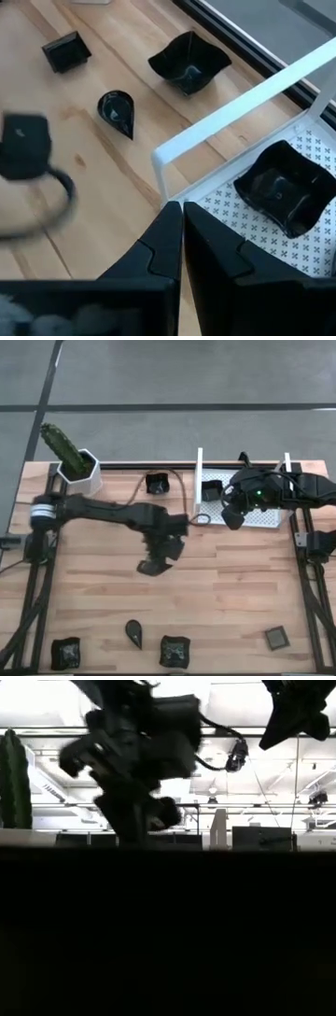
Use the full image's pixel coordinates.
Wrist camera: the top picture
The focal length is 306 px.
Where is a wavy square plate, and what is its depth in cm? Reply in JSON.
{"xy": [287, 190], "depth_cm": 35.4}
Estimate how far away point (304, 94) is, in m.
0.39
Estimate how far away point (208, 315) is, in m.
0.07
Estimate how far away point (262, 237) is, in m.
0.34
